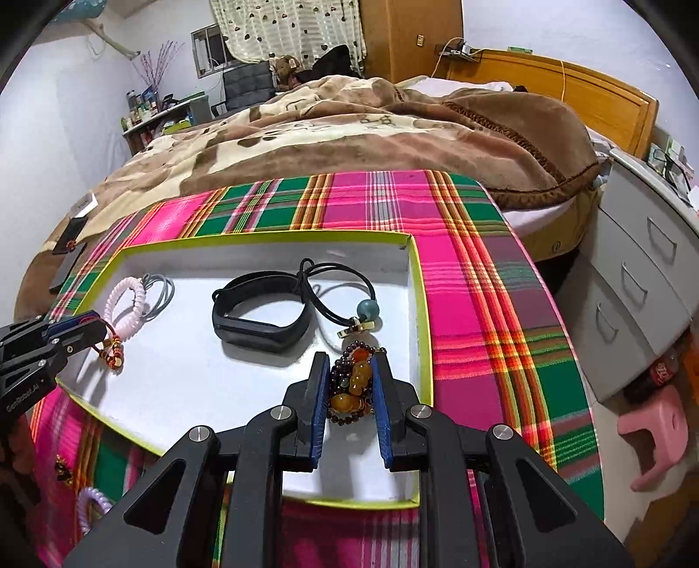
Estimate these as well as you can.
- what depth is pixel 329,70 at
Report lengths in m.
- 1.692 m
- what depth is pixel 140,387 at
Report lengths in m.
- 0.137 m
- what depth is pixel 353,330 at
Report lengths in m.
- 0.145 m
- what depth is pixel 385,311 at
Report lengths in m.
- 0.168 m
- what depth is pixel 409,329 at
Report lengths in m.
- 0.157 m
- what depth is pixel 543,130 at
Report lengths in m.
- 0.447 m
